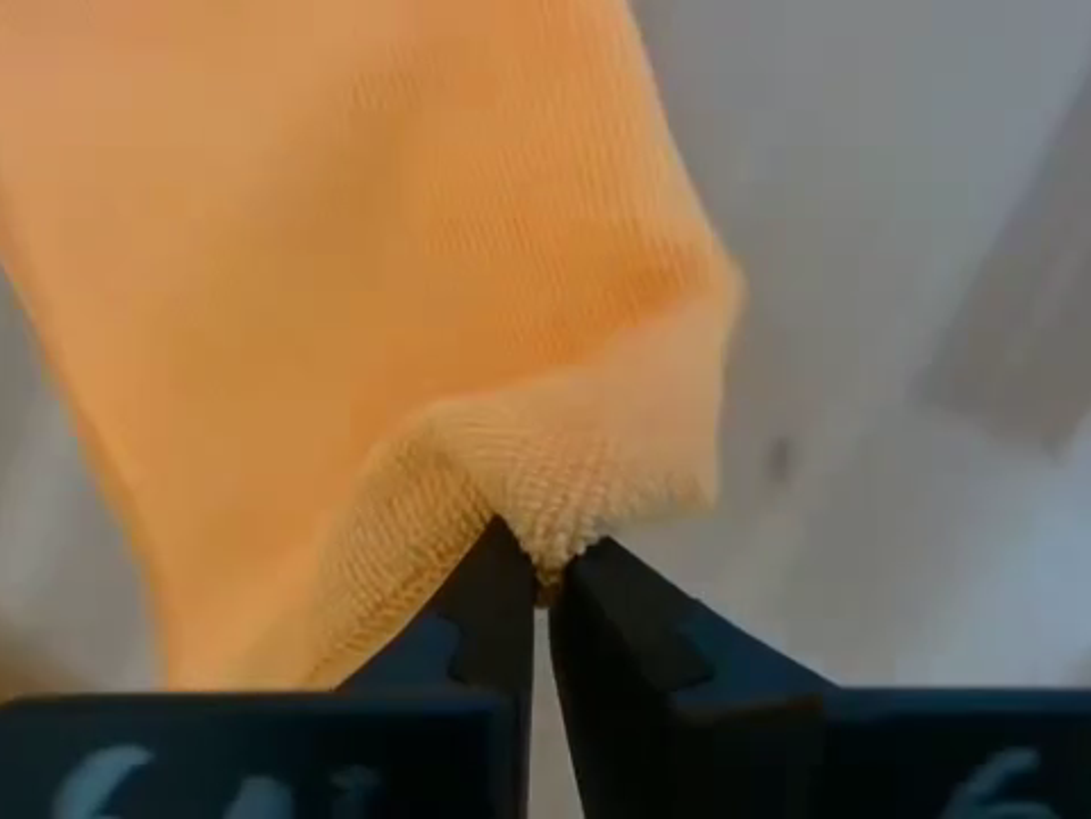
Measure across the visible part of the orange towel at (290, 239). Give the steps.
Real size ~ 14.9 cm
Opposite edges: (48, 358), (646, 66)
Size in the image = sqrt((646 - 48)**2 + (358 - 66)**2) = 665 px
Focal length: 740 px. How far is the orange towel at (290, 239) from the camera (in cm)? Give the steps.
Distance from the camera = focal length * real size / size in the image = 740 * 14.9 / 665 = 16.6 cm
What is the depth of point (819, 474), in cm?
16.7
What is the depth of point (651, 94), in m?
0.145
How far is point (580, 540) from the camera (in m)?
0.092
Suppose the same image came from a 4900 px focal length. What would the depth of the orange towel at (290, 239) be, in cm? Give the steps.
Distance from the camera = focal length * real size / size in the image = 4900 * 14.9 / 665 = 109.8 cm
